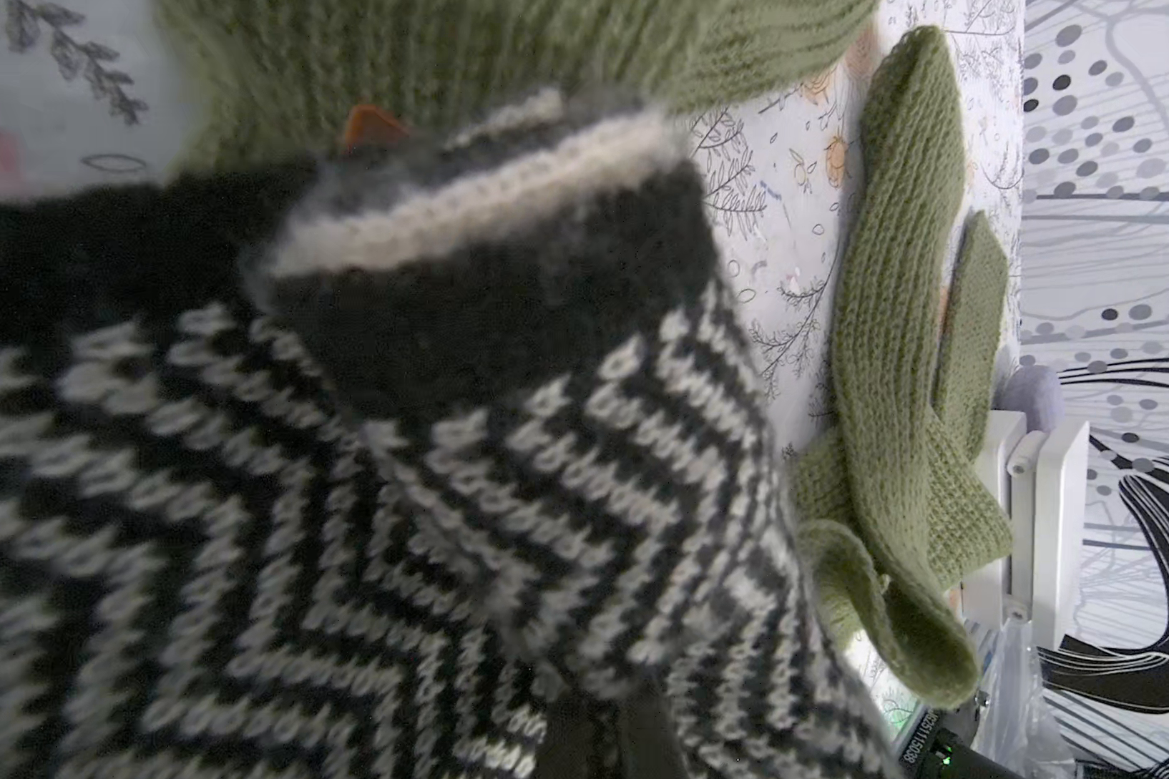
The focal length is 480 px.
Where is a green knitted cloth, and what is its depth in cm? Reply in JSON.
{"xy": [900, 515], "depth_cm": 21.0}
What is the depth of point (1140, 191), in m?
0.396
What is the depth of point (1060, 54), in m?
0.408
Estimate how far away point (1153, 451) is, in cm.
42.6
